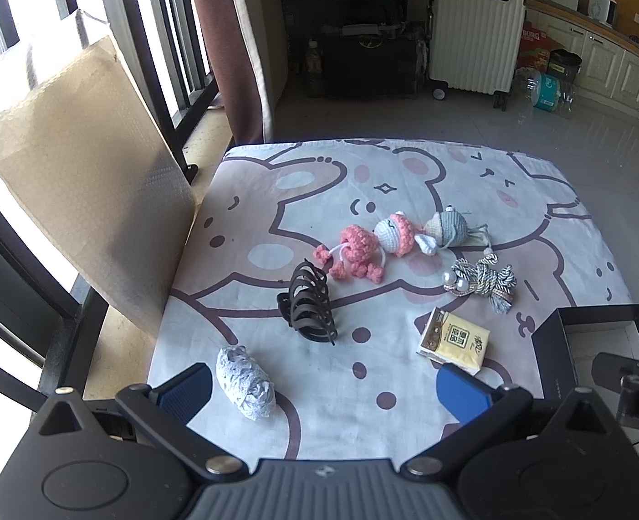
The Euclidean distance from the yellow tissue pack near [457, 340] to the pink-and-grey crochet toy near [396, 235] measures 0.150 m.
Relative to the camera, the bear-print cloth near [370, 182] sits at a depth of 0.545 m.
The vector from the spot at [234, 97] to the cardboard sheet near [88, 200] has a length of 0.429 m.
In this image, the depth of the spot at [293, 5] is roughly 1.056 m.
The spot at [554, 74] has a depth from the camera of 1.175 m.
